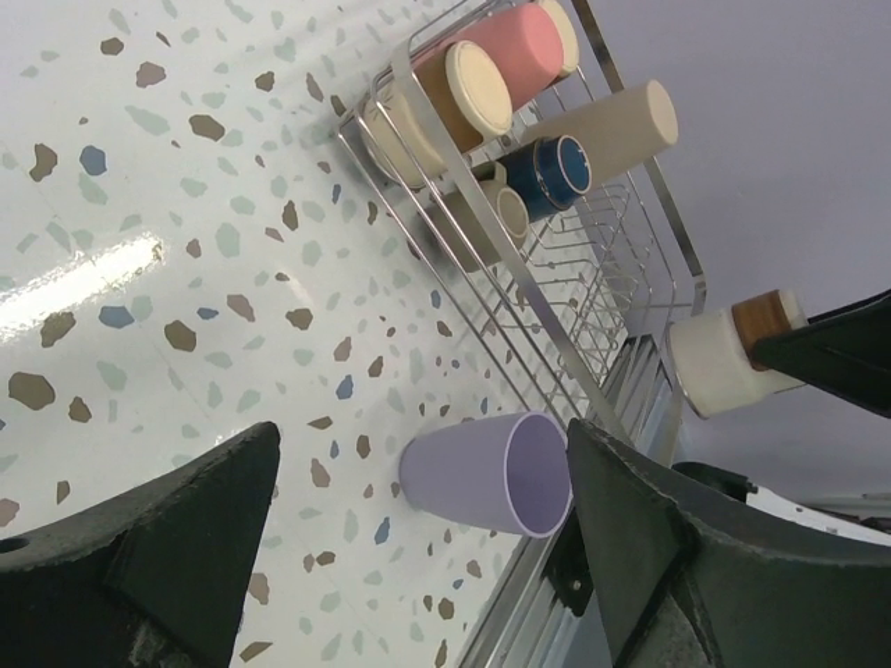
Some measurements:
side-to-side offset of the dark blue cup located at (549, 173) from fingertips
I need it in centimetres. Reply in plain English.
That's 8.6 centimeters to the right.

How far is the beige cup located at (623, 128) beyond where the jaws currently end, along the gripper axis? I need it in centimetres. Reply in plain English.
Still 37.2 centimeters.

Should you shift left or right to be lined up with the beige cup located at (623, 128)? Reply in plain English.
The answer is right.

